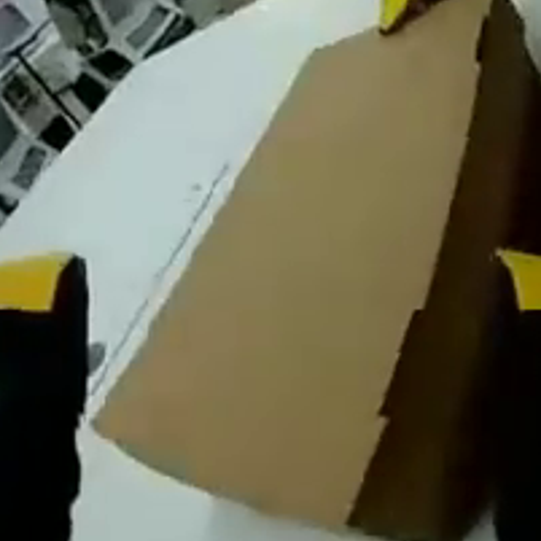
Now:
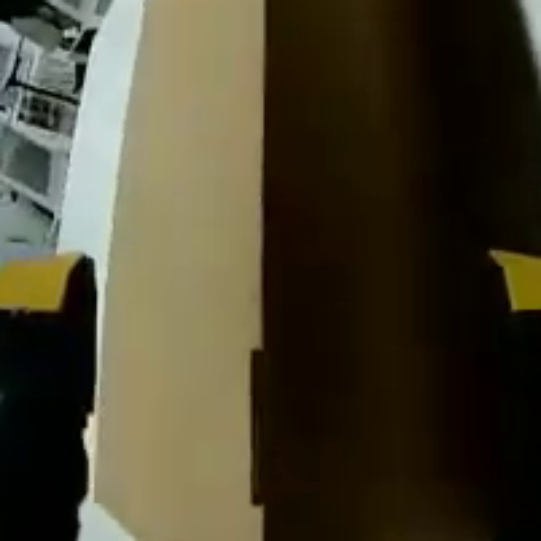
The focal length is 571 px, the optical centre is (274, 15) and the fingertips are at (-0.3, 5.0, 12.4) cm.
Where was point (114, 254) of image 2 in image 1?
[197, 254]
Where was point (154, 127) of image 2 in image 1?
[281, 167]
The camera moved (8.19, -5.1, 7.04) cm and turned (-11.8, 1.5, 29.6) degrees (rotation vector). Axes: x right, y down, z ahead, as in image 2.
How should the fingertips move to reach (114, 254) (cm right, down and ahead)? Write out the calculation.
Same point in image 1: (197, 254)
Lens distortion: too large to triangulate
Depth by eye: about 24.7 cm
Right of the camera: about -7.6 cm
Down from the camera: about 11.4 cm
From the fingertips = (right, down, depth) - fingertips = (-7.6, 11.4, 24.7) - (-0.3, 5.0, 12.4) = (-7.3, 6.4, 12.3) cm
Between the fingers? no
